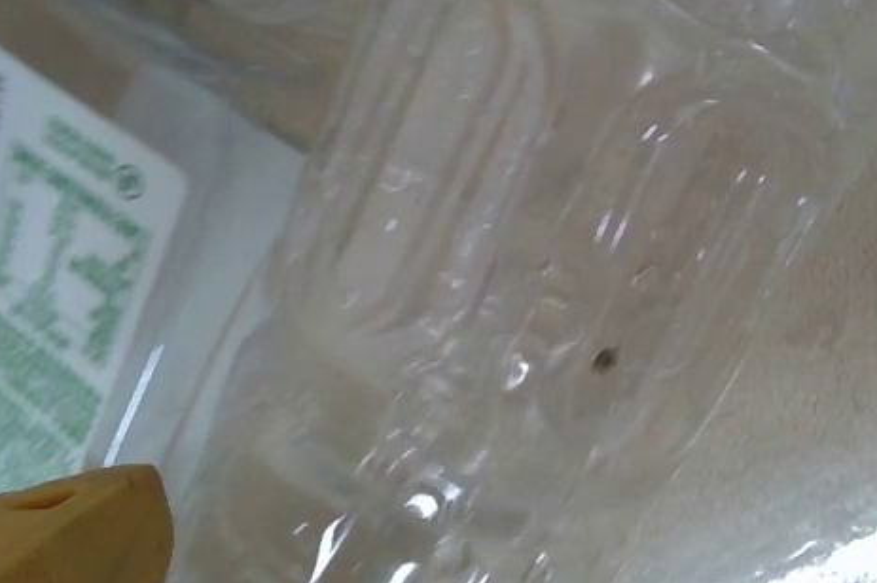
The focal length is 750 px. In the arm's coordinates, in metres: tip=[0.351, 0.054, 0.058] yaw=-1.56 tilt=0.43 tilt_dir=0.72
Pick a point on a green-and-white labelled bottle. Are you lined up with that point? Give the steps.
Green-and-white labelled bottle: at (36, 315)
Spot straight below the gripper: (529, 502)
Error right in the image ~ -0.083 m
Error up in the image ~ 0.018 m
Image right, in the arm's axes = (cos(yaw), sin(yaw)) = (cos(-1.56), sin(-1.56)) = (0.011, -1.000)
Image up, in the arm's axes = (-sin(yaw), cos(yaw)) = (1.000, 0.011)
Move = error right * image right + error up * image up = -0.083 * (0.011, -1.000) + 0.018 * (1.000, 0.011) = (0.017, 0.083) m
Goal = tip + move = (0.351, 0.054) + (0.017, 0.083) = (0.368, 0.137) m
Distance to move = sqrt(0.017**2 + 0.083**2) = 0.085 m
Lined up (within 0.02 m)? 0.085 >= 0.02, so no
